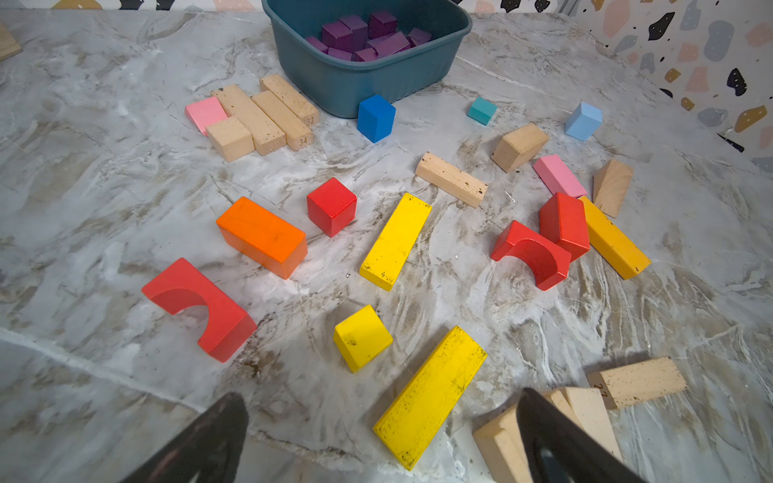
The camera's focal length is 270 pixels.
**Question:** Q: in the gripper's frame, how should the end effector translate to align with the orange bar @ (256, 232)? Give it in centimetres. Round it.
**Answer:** Left: 9 cm, up: 1 cm

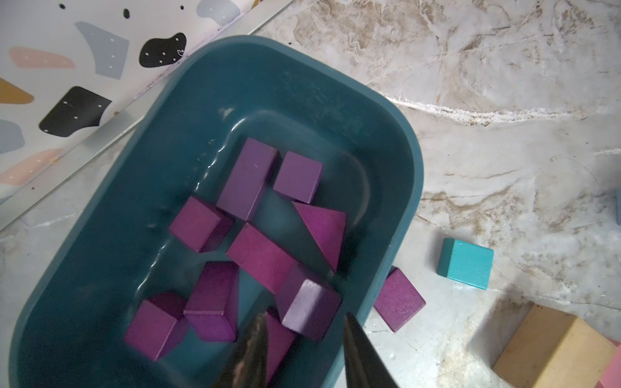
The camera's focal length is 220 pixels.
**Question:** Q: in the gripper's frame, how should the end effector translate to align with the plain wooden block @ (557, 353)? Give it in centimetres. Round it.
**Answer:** Right: 16 cm, down: 5 cm

